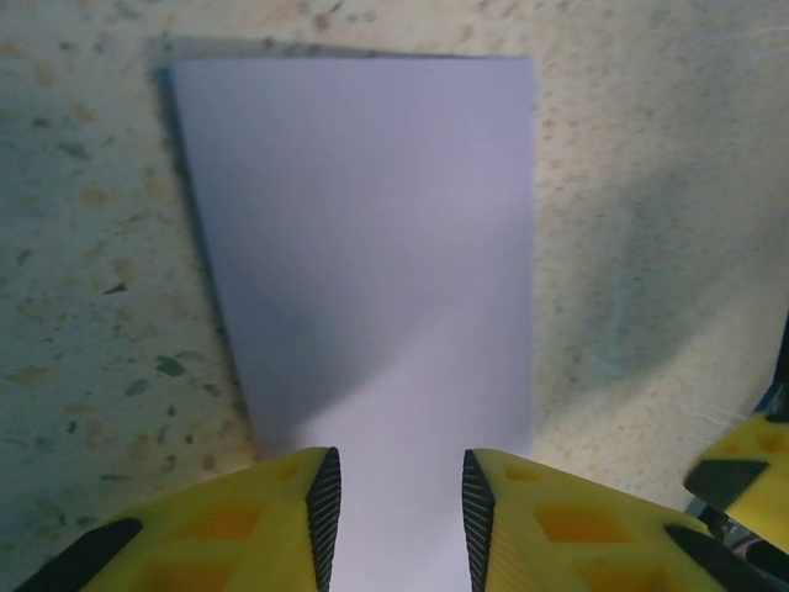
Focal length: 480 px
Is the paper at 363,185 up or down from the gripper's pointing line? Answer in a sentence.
To aim directly at the paper at 363,185, the end effector must shift, in its own frame, up.
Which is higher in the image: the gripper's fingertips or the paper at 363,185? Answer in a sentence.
In the image, the paper at 363,185 appears higher than the gripper's fingertips.
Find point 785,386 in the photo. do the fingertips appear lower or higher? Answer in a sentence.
The fingertips are lower in the photo.
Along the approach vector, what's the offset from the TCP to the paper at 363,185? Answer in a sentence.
Measured along the approach axis, the fingertips are short of the paper at 363,185 by 33 mm.
